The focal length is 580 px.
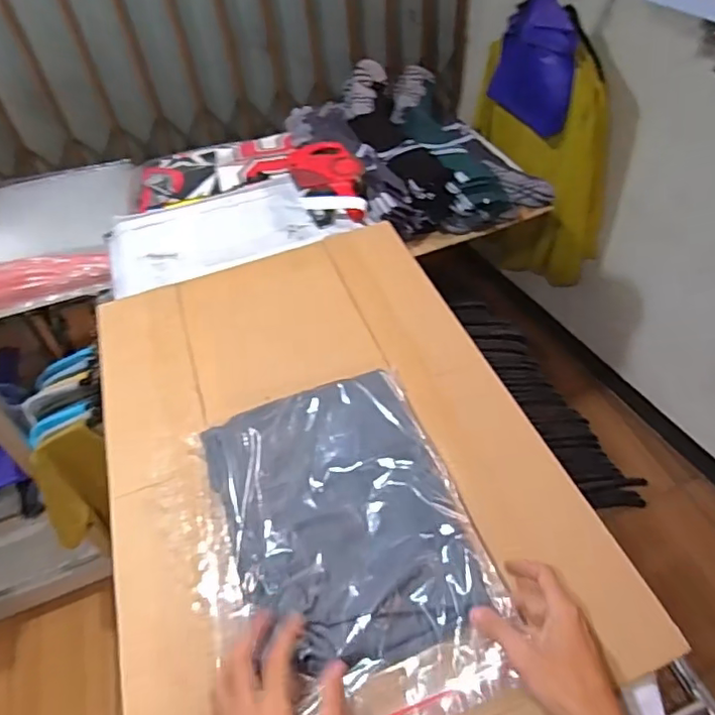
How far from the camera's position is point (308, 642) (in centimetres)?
56.5

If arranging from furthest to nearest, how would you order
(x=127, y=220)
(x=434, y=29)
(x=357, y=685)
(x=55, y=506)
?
(x=434, y=29) → (x=55, y=506) → (x=127, y=220) → (x=357, y=685)

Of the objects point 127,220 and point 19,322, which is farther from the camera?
point 19,322

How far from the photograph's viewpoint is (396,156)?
121.5cm

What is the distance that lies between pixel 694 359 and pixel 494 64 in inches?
40.29

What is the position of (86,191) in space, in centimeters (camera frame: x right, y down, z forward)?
(-62.7, -38.8, 132.4)

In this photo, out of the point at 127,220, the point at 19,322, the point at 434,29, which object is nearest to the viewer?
the point at 127,220

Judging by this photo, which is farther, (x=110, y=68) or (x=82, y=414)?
(x=110, y=68)

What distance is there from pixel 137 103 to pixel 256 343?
151.9cm

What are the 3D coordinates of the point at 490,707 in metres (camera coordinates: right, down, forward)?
(0.119, 0.309, 0.537)

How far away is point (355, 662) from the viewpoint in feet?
1.834

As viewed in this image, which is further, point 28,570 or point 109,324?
point 28,570

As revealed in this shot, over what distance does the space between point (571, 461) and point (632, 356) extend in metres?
0.872

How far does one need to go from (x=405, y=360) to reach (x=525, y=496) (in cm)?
24.4

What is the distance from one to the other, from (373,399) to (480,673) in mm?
310

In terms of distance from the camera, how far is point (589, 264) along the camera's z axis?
181.3 cm

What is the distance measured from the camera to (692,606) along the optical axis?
1441mm

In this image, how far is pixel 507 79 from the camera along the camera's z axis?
4.932 feet

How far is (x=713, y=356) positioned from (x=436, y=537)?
1.341 m

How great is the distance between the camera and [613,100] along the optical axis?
155.0 cm

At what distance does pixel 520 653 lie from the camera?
1.656 feet

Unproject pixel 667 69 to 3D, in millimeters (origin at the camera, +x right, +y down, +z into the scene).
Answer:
(794, -739, 1391)

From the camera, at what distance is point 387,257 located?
0.930 meters
